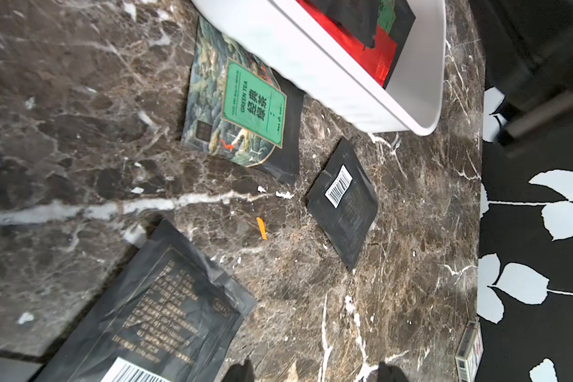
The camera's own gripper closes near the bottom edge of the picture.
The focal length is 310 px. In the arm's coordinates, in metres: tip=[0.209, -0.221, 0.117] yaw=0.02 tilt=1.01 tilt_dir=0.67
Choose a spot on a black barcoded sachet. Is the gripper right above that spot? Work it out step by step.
Black barcoded sachet: at (136, 342)
Going straight down, the gripper lands at: (166, 318)
Gap right in the picture ≈ -0.013 m
Gap up in the picture ≈ -0.008 m
Picture right, in the arm's axes = (cos(yaw), sin(yaw)) = (cos(0.02), sin(0.02)) = (1.000, 0.020)
Picture up, in the arm's axes = (-sin(yaw), cos(yaw)) = (-0.020, 1.000)
Move = gap right * picture right + gap up * picture up = -0.013 * (1.000, 0.020) + (-0.008) * (-0.020, 1.000) = (-0.013, -0.008) m
New position = tip + move = (0.209, -0.221) + (-0.013, -0.008) = (0.196, -0.229) m
Length of the move = sqrt((-0.013)^2 + (-0.008)^2) = 0.015 m
Lined up (within 0.02 m)? 0.015 < 0.02, so yes
